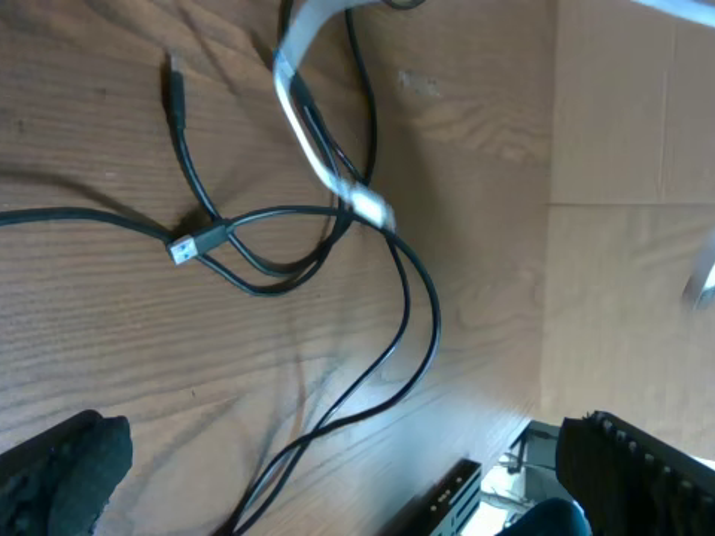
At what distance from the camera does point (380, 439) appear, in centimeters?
The camera is 43.6 cm from point (380, 439).
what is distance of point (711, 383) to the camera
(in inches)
I'd say 30.1 in.
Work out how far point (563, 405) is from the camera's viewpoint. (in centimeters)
The camera is 89.7 cm from point (563, 405).
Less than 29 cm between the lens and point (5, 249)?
Yes
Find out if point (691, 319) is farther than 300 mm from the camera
Yes
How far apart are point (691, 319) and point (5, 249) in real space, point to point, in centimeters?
Approximately 89.0 cm.
